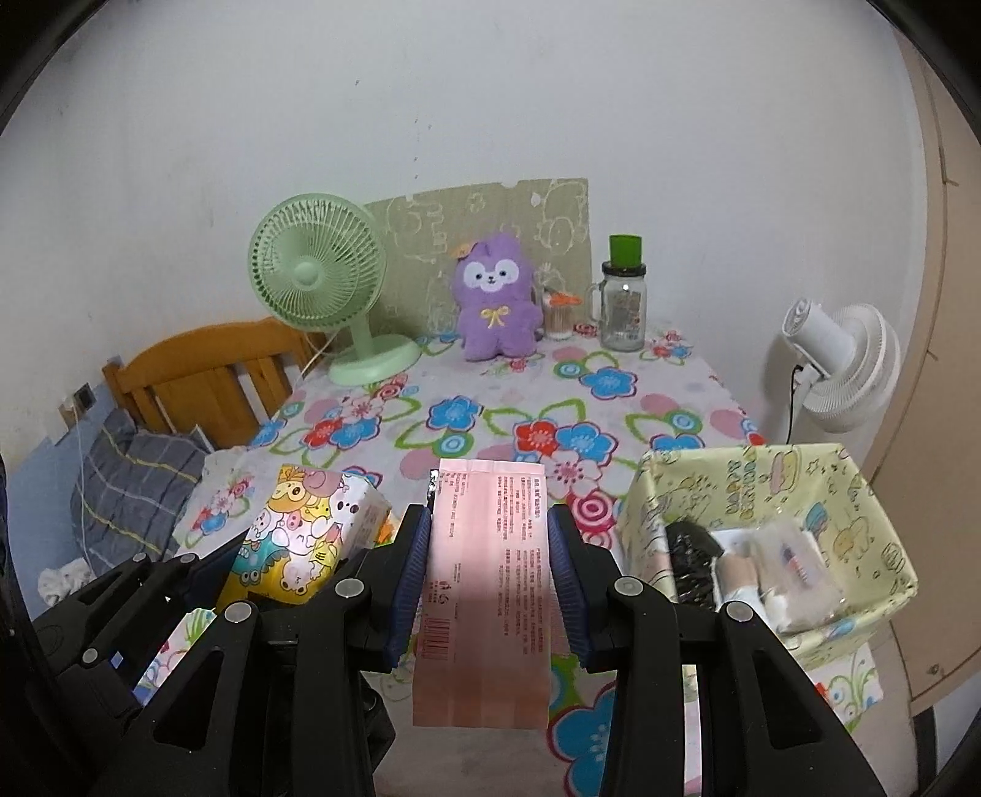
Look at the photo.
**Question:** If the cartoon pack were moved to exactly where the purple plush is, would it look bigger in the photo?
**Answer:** no

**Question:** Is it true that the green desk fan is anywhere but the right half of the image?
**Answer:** yes

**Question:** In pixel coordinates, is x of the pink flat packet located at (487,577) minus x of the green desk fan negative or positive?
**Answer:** positive

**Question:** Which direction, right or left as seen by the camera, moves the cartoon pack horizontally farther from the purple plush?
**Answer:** left

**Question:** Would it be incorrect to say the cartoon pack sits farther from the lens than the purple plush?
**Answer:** yes

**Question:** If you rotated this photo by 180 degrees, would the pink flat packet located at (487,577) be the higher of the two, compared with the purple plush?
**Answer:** yes

